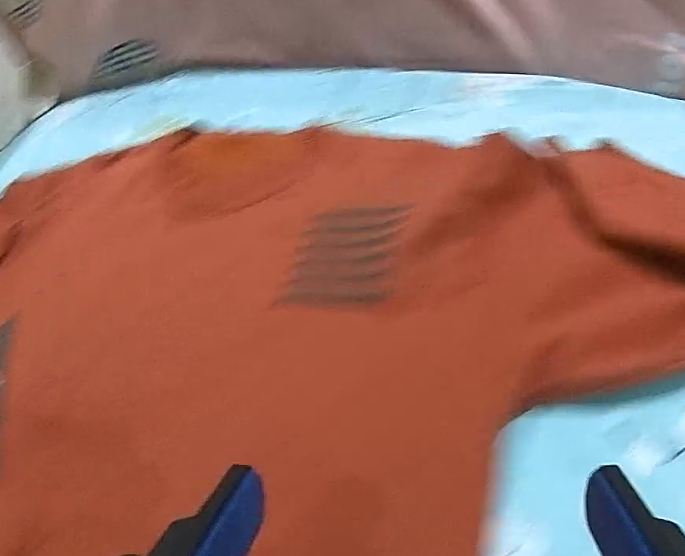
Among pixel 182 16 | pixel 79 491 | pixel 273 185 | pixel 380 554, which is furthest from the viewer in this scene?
pixel 182 16

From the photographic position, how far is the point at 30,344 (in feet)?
0.94

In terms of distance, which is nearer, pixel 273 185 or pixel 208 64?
pixel 273 185

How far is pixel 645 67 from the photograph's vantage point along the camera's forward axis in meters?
0.36

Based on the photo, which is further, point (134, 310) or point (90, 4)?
point (90, 4)

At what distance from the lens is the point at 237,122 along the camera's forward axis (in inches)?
18.07

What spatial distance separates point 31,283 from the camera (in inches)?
13.13

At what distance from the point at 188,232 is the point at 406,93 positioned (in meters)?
0.23

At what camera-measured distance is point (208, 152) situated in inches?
16.80

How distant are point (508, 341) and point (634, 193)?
147 millimetres

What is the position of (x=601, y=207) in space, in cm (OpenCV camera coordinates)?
(16.0, -4.9, 27.1)

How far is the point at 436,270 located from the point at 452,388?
0.08 meters

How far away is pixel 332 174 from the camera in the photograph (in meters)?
0.36

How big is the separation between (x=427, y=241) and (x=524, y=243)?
0.06 meters

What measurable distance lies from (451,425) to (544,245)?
0.13m

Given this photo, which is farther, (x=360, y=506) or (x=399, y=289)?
(x=399, y=289)

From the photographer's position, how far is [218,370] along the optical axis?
261mm

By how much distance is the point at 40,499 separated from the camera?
0.700ft

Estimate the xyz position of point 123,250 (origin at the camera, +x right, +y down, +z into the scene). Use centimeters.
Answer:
(-17.0, -2.5, 34.7)

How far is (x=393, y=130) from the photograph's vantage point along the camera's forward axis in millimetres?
407

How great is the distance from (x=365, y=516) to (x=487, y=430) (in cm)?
6.9

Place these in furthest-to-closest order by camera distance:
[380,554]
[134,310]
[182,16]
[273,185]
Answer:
[182,16], [273,185], [134,310], [380,554]

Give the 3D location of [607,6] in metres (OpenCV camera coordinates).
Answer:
(0.223, -0.259, 0.341)
